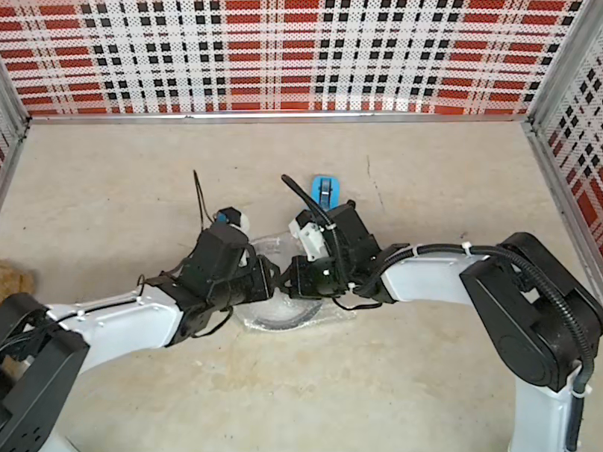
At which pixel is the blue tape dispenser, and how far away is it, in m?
(325, 191), 1.049 m
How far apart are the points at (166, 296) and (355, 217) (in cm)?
30.3
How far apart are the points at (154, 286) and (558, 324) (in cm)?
43.7
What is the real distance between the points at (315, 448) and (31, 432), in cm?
48.1
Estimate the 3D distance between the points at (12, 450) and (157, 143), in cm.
78.8
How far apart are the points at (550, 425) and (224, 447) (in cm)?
44.9
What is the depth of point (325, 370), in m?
0.879
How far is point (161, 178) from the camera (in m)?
1.141
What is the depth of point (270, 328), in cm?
90.0
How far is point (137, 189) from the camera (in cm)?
111.5
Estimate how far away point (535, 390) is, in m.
0.554
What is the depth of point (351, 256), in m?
0.788
